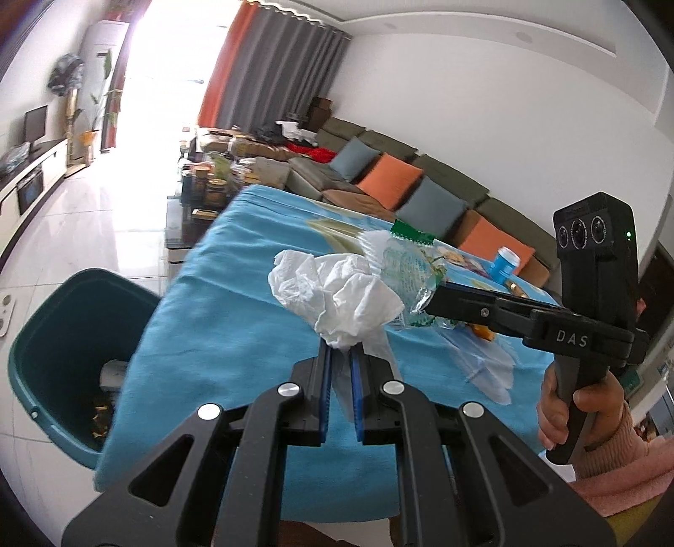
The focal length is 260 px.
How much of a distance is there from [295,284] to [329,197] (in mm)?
1572

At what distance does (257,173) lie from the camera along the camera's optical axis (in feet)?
3.16

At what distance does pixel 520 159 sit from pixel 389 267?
1853 mm

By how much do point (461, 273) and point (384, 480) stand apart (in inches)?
14.48

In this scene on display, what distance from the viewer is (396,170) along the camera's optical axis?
1.72 metres

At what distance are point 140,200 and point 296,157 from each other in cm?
133.5

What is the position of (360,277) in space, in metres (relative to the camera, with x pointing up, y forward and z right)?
(-0.002, 0.123, 0.011)

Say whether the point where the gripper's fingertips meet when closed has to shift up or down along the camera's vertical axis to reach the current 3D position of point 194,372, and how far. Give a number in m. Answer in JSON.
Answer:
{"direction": "down", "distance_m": 0.024}

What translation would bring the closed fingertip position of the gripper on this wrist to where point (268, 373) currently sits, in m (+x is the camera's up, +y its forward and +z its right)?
(-0.026, 0.015, -0.043)

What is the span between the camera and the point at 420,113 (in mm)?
1926

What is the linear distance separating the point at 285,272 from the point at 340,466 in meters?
0.11

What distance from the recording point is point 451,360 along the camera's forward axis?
0.728 ft

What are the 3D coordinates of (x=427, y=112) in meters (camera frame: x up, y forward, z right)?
(1.417, 1.867, 0.785)

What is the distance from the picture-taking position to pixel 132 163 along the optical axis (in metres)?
1.82

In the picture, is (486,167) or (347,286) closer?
(347,286)

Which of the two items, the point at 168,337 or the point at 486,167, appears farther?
the point at 486,167

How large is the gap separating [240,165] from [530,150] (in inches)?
70.35

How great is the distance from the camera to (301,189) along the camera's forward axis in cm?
189.9

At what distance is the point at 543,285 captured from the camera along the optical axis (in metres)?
1.12

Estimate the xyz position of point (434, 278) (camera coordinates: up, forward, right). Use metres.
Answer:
(-0.004, 0.166, 0.064)

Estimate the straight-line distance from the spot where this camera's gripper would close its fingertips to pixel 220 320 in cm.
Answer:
9.2

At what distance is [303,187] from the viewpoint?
1874mm

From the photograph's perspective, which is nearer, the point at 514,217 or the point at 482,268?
the point at 482,268

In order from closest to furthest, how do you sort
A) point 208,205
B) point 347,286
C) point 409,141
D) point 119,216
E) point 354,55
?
1. point 347,286
2. point 208,205
3. point 119,216
4. point 409,141
5. point 354,55

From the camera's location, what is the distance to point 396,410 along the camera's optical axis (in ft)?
0.25

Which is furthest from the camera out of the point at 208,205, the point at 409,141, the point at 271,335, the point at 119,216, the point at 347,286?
the point at 409,141

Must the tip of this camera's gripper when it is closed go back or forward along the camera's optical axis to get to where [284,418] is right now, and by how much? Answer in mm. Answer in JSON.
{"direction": "back", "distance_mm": 62}
